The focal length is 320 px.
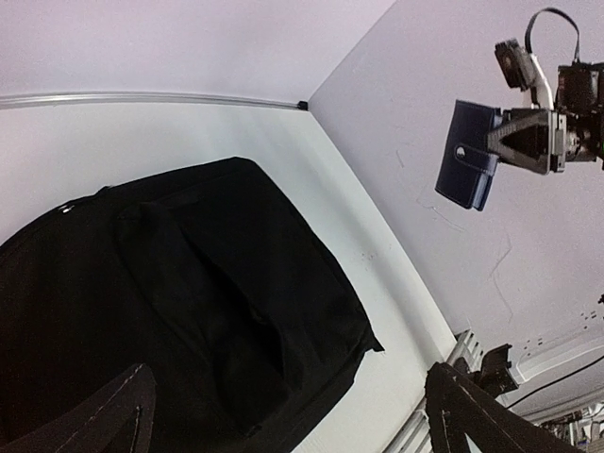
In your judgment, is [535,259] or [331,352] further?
[535,259]

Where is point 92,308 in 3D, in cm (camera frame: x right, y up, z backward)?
(-16.8, -7.3, -22.5)

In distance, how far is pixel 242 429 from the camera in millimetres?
217

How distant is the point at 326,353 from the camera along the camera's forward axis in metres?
0.290

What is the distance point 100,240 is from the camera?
25.1cm

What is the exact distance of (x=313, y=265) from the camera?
1.136ft

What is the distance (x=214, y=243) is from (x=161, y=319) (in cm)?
8.0

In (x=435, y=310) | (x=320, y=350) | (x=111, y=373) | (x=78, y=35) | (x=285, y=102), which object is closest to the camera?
(x=111, y=373)

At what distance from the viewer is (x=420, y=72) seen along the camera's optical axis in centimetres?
64.8

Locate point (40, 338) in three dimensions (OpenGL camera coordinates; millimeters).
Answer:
(-208, -96, -194)

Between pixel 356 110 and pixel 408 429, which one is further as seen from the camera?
pixel 356 110

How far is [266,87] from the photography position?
732 millimetres

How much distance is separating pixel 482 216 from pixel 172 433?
677 mm

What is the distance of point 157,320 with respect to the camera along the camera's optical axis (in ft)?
0.800

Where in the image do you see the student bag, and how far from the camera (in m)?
[190,283], 0.252 m

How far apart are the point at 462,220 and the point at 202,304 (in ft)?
1.975

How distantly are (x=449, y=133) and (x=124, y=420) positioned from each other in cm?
33.7

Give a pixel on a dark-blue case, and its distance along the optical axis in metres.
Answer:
(466, 170), 0.282 metres

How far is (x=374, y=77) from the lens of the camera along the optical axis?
2.385 feet
